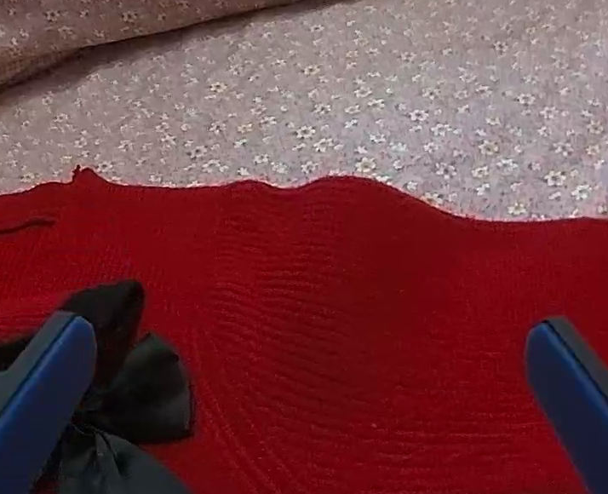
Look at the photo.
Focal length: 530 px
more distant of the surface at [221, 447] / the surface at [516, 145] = the surface at [516, 145]
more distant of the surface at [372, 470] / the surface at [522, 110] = the surface at [522, 110]
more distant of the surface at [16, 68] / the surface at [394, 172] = the surface at [16, 68]
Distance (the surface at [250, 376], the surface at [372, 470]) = 6 centimeters
